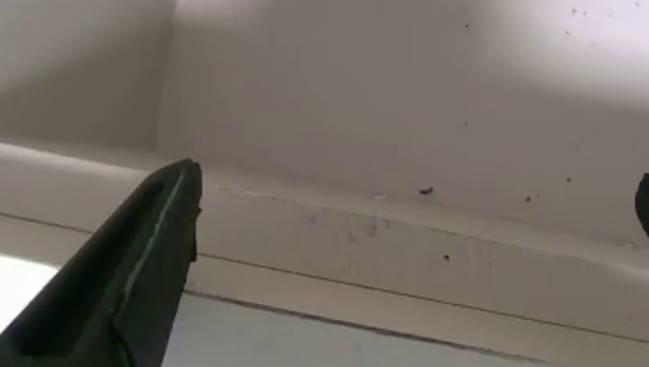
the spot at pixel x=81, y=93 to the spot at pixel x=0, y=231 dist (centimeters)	9
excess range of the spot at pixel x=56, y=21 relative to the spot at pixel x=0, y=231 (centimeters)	6
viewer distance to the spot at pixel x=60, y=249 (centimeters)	16
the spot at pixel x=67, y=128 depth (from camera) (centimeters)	24
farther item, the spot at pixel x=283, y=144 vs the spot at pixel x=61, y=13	spot at pixel x=283, y=144
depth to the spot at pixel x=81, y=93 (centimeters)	24
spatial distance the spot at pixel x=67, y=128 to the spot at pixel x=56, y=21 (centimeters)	4
